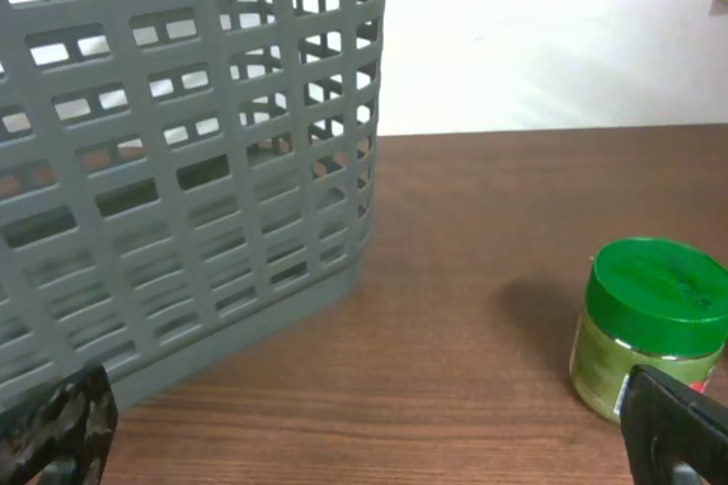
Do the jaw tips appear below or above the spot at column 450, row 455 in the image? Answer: Above.
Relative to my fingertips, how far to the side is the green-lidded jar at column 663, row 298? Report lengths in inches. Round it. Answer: 5in right.
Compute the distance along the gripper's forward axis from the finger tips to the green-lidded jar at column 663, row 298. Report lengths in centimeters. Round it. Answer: About 12cm.
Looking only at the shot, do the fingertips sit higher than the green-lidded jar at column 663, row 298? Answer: No.
